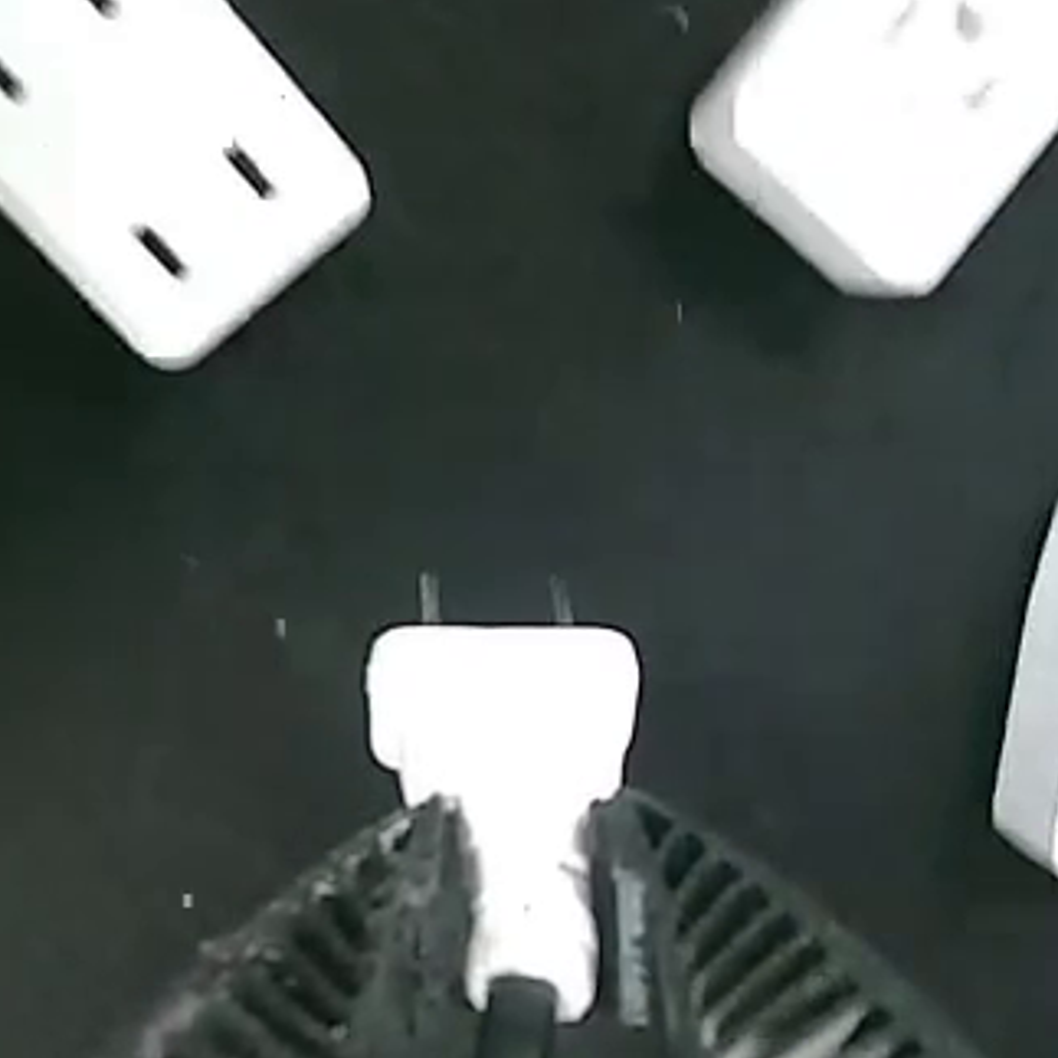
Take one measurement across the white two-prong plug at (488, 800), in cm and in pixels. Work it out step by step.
Actual size ≈ 3.2 cm
Edge pixels: (467, 993), (507, 628)
Size in the image = sqrt((507 - 467)^2 + (993 - 628)^2) = 367 px
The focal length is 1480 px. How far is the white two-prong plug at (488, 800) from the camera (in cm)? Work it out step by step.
Depth = focal length * actual size / size in the image = 1480 * 3.2 / 367 = 12.9 cm
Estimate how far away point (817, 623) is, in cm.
19.6
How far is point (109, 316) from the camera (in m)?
0.150
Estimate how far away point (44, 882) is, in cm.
18.5
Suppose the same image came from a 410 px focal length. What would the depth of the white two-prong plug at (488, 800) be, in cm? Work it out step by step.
Depth = focal length * actual size / size in the image = 410 * 3.2 / 367 = 3.6 cm
